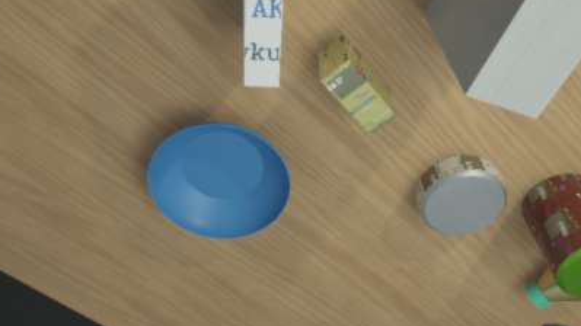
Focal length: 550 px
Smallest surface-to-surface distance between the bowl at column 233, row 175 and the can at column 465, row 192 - 13.4 cm
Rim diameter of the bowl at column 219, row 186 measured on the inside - 14.1 cm
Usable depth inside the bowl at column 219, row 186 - 3.3 cm
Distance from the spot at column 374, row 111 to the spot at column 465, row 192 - 14.5 cm
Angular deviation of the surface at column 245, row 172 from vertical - 90 degrees
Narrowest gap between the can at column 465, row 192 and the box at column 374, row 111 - 10.0 cm
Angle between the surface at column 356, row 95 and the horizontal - 0 degrees
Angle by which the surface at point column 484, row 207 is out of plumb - 90 degrees
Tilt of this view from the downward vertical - 35 degrees
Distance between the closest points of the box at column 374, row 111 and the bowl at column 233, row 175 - 8.0 cm
